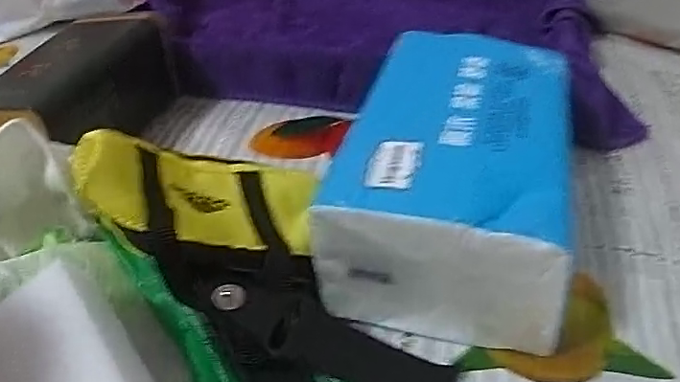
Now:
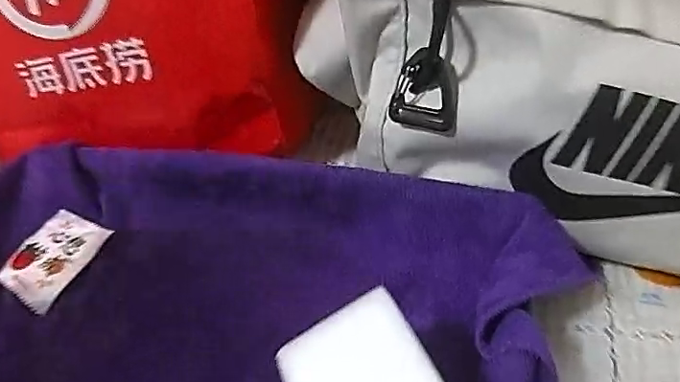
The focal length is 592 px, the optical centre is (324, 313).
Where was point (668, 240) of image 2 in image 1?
[642, 9]
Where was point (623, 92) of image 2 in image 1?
out of view
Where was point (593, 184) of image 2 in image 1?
out of view
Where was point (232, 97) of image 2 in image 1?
out of view
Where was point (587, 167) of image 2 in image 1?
out of view
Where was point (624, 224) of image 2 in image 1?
out of view
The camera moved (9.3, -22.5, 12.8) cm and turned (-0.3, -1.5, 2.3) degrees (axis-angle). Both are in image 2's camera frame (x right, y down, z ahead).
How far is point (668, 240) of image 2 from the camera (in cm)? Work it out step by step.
In image 1: (642, 9)
Lens distortion: too large to triangulate
Depth ≈ 24.7 cm
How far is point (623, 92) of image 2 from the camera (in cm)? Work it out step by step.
In image 1: out of view, so can't triangulate
Depth ≈ 21.2 cm
